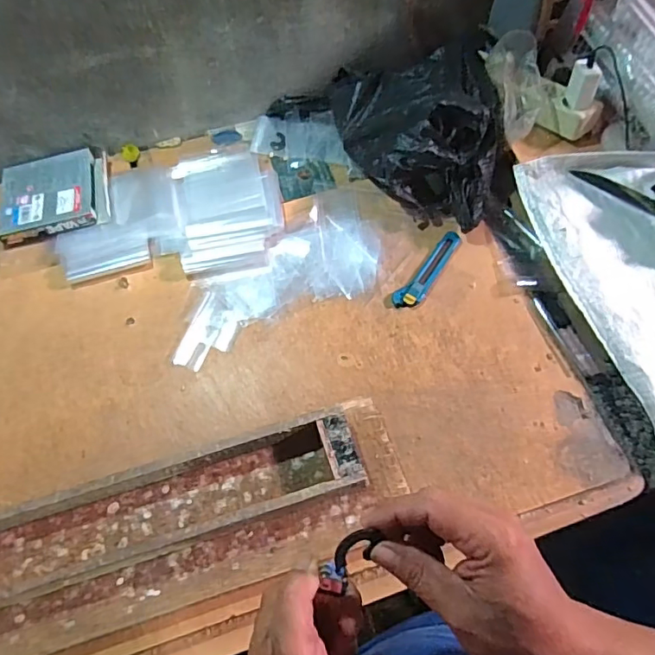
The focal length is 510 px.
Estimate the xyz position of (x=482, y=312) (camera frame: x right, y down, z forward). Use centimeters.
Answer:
(20.2, -2.0, 67.3)

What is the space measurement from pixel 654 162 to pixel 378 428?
1.685ft

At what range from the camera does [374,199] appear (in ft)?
2.541

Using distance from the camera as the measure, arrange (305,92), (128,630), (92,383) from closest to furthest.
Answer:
1. (128,630)
2. (92,383)
3. (305,92)

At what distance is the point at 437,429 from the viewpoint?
604mm

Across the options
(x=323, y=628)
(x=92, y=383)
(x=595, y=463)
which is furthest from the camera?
(x=92, y=383)

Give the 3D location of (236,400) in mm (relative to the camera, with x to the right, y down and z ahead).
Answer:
(-112, 90, 631)

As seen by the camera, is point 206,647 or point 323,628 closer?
point 323,628

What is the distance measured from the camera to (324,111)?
84.1 cm

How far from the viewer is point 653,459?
1.934 feet

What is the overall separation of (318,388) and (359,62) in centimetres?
52.2

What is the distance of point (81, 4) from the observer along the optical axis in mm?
619

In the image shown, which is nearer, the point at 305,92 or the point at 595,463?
the point at 595,463

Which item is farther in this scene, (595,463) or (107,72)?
(107,72)

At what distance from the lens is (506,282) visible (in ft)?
2.252

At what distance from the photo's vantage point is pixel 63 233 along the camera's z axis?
0.755 m

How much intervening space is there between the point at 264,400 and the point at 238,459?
0.264 ft

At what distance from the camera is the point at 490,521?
297 mm

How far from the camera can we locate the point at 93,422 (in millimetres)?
624

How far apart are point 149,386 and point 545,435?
480 millimetres

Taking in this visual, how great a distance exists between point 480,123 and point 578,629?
0.587 metres

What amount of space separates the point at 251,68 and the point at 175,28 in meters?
0.124

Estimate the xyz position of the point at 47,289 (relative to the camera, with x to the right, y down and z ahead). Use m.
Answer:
(-0.393, -0.054, 0.717)
